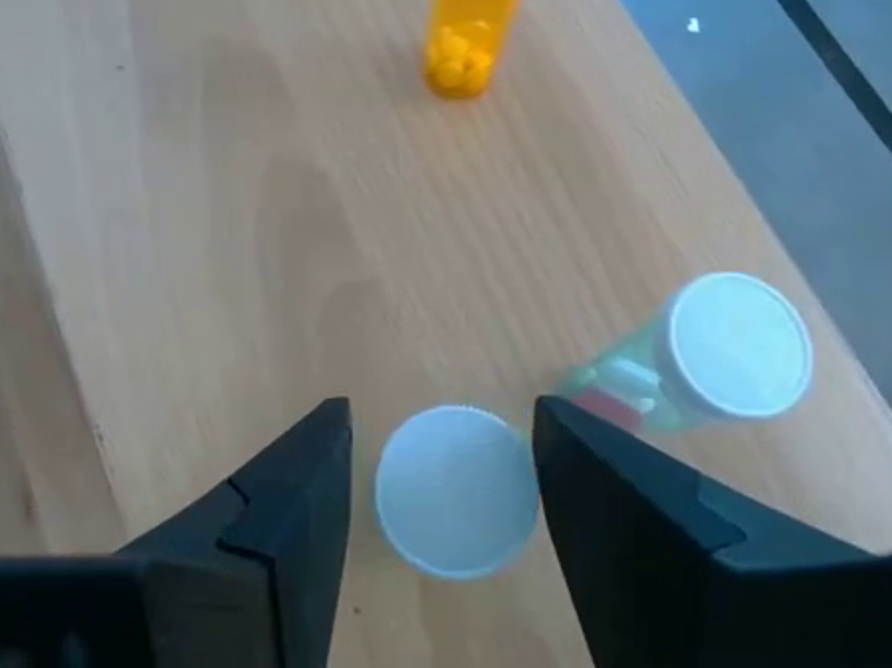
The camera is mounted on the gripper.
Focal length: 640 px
### I'd like the distance from the camera to the white cap at <456, 488>. Give it in meters.
0.097 m or so.

### How much higher or lower than the tool line is the white cap at <456, 488>, as seen by the wrist camera? Give it in meters.
0.004 m down in the wrist view.

